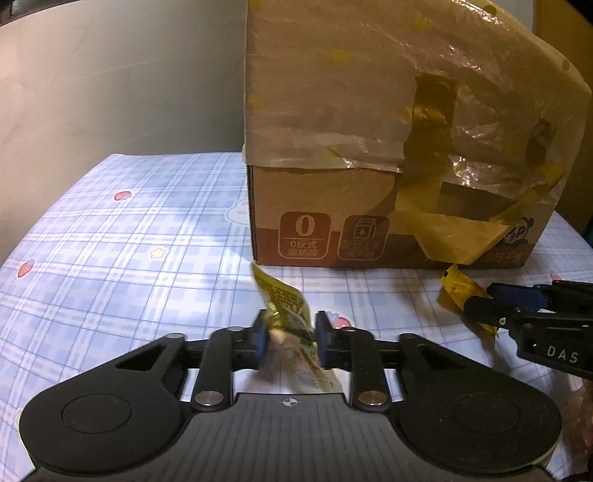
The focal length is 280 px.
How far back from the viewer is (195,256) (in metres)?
0.22

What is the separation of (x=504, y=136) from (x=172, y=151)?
3.856 feet

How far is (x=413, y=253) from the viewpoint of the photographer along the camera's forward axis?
0.21 meters

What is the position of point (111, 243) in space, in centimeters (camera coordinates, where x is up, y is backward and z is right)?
(0.4, -22.8, -18.0)

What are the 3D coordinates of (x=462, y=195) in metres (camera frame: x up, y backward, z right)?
(0.037, -0.166, 0.117)

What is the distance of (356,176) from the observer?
6.65 inches

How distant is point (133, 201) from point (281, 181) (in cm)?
22.1

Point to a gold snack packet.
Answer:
(287,308)

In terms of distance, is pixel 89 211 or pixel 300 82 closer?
pixel 300 82

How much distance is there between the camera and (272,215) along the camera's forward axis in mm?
188

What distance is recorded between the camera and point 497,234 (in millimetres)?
139

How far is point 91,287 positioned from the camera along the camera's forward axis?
7.27 inches

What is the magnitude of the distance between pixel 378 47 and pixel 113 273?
0.829 ft

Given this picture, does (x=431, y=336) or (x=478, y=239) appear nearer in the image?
(x=478, y=239)

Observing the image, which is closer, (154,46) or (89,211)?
(89,211)

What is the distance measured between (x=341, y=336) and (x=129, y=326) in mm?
148

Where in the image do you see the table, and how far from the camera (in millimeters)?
(111, 260), 211 millimeters

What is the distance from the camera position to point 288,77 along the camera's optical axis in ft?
0.42

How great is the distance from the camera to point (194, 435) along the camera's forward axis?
0.04m
